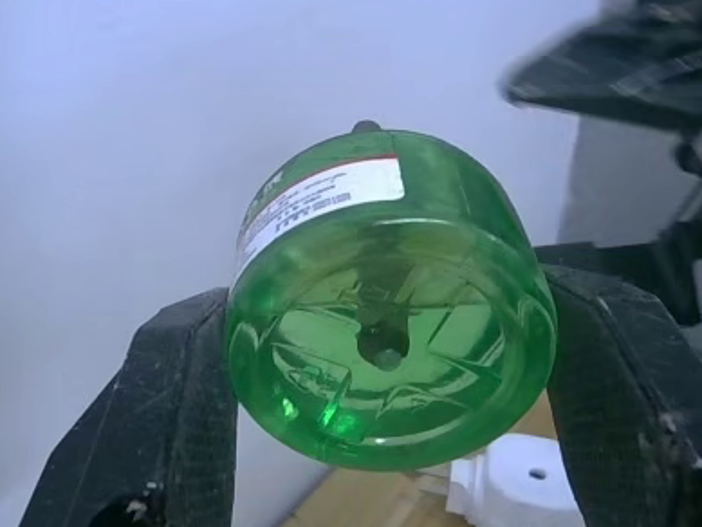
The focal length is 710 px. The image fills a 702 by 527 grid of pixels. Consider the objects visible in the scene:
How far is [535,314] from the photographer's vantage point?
8.7 centimetres

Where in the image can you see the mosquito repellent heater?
(520,497)

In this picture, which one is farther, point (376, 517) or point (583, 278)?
point (376, 517)

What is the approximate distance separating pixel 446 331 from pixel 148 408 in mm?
38

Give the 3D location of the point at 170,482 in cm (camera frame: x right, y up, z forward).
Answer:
(-1.6, -2.0, 6.3)

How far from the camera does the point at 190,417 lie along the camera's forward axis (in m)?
0.072

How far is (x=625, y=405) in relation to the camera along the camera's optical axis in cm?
7.1

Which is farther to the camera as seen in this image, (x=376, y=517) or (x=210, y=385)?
(x=376, y=517)

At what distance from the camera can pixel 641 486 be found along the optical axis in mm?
68

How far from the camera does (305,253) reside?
8.6cm

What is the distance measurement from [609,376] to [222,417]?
0.150 feet

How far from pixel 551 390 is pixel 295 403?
0.035 meters

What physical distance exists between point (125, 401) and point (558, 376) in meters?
0.055

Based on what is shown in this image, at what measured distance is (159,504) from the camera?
6.1cm

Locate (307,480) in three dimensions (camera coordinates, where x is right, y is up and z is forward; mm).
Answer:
(-24, -119, 388)

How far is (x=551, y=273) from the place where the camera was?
0.101 m

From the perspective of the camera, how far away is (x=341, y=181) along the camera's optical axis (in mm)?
95
